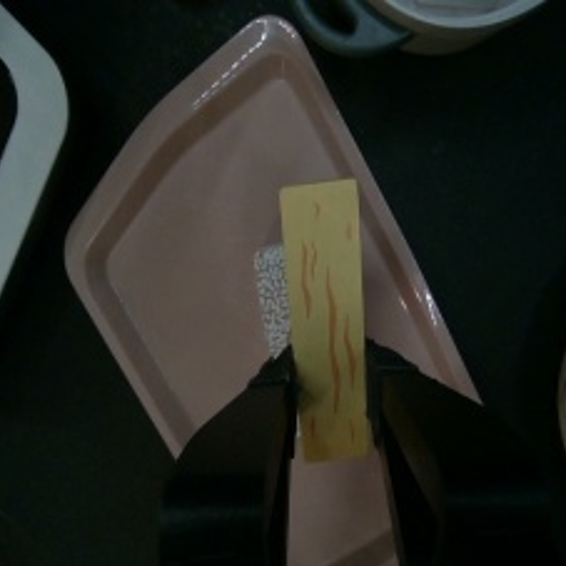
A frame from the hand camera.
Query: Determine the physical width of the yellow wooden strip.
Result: I'd put it at 0.023 m.
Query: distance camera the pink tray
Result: 0.201 m, roughly.
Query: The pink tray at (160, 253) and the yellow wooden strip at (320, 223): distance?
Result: My estimate is 0.113 m.
